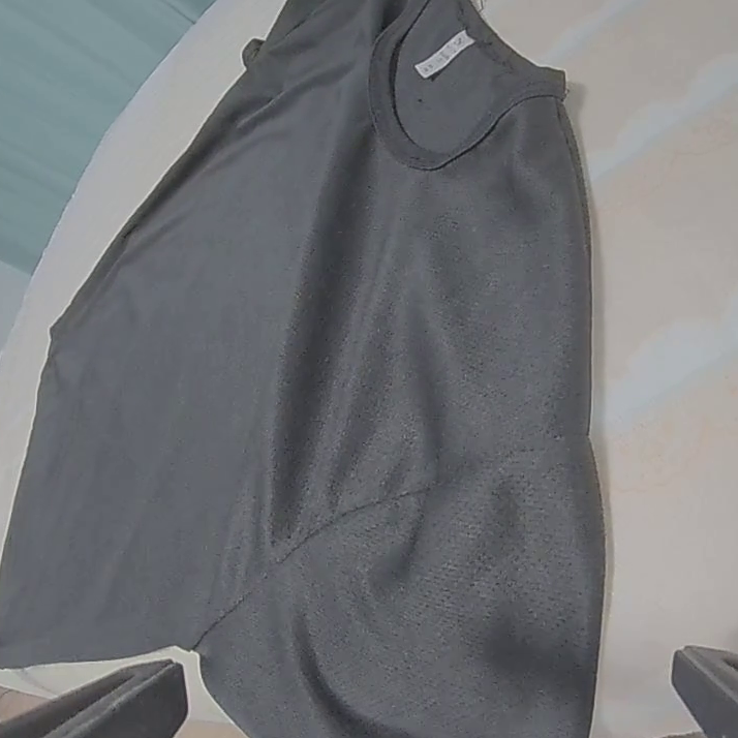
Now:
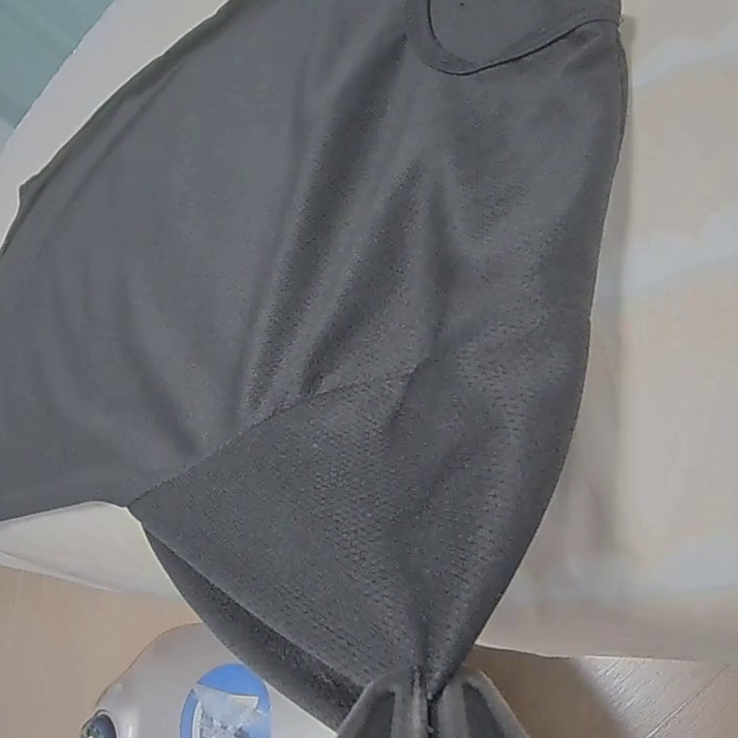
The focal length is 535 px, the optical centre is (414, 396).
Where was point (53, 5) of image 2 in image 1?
[45, 153]
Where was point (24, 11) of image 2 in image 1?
[19, 163]
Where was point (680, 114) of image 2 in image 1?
[674, 184]
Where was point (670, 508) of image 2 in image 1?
out of view
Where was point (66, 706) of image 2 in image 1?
out of view
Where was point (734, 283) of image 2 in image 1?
out of view
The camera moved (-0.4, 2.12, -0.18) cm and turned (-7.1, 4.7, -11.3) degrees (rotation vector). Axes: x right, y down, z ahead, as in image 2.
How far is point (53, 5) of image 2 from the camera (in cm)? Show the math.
In image 1: (45, 153)
Lens distortion: too large to triangulate
Depth by eye ≈ 150.3 cm
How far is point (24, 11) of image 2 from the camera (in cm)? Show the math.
In image 1: (19, 163)
Lens distortion: too large to triangulate
Depth by eye ≈ 150.0 cm
